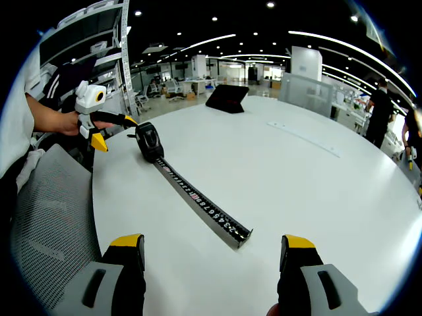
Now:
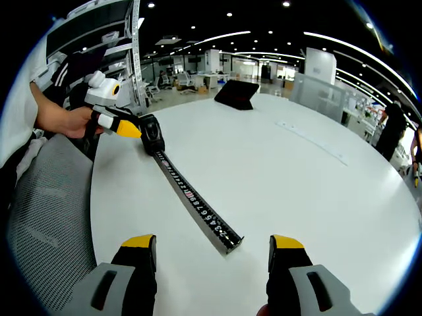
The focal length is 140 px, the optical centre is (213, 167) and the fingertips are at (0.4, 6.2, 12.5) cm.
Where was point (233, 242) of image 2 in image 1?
[243, 236]
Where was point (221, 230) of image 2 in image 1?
[230, 226]
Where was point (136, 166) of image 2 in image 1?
[137, 173]
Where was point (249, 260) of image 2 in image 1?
[259, 252]
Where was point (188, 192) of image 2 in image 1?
[194, 194]
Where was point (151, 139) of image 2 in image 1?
[151, 146]
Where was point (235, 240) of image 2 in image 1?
[244, 234]
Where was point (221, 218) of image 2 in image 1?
[228, 215]
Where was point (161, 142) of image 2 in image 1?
[160, 149]
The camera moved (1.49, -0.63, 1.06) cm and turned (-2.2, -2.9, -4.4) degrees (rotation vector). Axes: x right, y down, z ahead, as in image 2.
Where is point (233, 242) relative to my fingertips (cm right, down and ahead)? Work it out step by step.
Same point in image 1: (243, 236)
Lens distortion: significant, but it mostly cancels in the depth
Corrected for the turn = (243, 236) rotated by (2.2, 2.9, 4.4) degrees = (245, 233)
Parallax in x = 245 - 233 = 12 px
Pixels from centre = 245 - 213 = 32 px
Depth = (focal length · move right - pixels from centre · move ahead) / parallax = (140 · 1.49 - 32 · 1.06) / 12 = (208.6 - 33.92) / 12 = 174.68 / 12 = 14.6 cm
Right of the camera ≈ 2.4 cm
Down from the camera ≈ 8.8 cm
From the fingertips = (right, down, depth) - fingertips = (2.4, 8.8, 14.6) - (0.4, 6.2, 12.5) = (2.0, 2.6, 2.1) cm
Between the fingers? no
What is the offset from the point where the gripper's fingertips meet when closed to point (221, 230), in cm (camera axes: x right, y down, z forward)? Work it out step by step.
Same point in image 1: (230, 226)
Lens distortion: small
Corrected for the turn = (230, 226) rotated by (2.2, 2.9, 4.4) degrees = (233, 222)
Parallax in x = 233 - 221 = 12 px
Pixels from centre = 233 - 213 = 20 px
Depth = (focal length · move right - pixels from centre · move ahead) / parallax = (140 · 1.49 - 20 · 1.06) / 12 = (208.6 - 21.2) / 12 = 187.4 / 12 = 15.6 cm
Right of the camera ≈ 1.0 cm
Down from the camera ≈ 7.5 cm
From the fingertips = (right, down, depth) - fingertips = (1.0, 7.5, 15.6) - (0.4, 6.2, 12.5) = (0.6, 1.3, 3.1) cm
Between the fingers? no
